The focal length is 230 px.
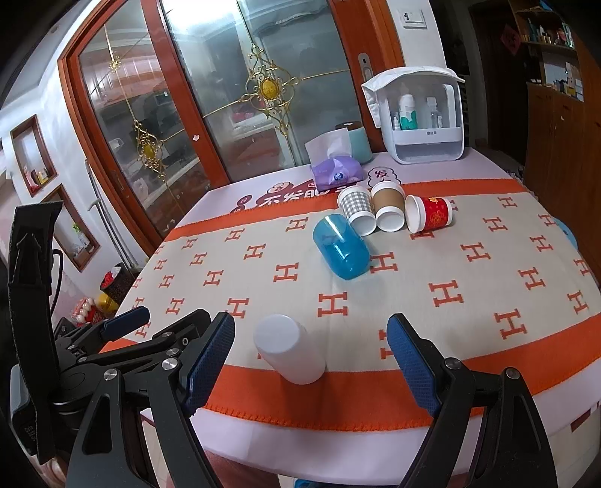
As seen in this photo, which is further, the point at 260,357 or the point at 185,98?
the point at 185,98

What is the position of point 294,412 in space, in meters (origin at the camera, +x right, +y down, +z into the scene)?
(-0.019, 0.192, 0.240)

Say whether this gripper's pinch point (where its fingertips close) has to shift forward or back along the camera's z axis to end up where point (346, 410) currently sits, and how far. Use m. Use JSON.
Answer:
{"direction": "forward", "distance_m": 0.098}

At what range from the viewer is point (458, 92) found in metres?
0.442

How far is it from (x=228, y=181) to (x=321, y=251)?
0.745m

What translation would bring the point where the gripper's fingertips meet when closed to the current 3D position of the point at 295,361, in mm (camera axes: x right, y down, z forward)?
(-16, 72, 96)

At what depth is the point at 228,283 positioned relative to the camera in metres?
0.451

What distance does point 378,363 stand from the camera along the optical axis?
0.261 meters

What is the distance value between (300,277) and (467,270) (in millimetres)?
292

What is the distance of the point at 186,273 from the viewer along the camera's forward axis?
52.3cm

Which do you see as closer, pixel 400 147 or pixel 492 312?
pixel 492 312

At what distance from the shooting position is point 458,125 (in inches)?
20.11

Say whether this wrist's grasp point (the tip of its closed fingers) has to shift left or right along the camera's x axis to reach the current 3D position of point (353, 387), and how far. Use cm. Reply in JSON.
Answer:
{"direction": "right", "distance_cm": 5.2}

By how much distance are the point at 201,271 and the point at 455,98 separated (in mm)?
858

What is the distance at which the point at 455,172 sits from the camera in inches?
21.40

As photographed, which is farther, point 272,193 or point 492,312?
point 272,193

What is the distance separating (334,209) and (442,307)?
345 millimetres

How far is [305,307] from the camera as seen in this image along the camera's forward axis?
359 mm

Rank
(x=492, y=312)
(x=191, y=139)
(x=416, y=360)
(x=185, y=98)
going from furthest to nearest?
(x=191, y=139)
(x=185, y=98)
(x=492, y=312)
(x=416, y=360)

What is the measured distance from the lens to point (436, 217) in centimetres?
36.9

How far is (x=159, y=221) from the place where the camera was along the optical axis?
4.207 feet

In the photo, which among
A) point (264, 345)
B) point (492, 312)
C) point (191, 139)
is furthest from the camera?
point (191, 139)

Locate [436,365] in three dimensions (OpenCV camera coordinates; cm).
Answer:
(5.0, 4.2, 7.4)

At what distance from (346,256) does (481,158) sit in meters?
0.679

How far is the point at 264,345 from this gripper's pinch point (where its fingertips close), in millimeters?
119

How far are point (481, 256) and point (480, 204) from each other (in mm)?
182

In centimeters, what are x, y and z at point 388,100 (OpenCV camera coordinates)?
(22.7, -45.8, 52.6)
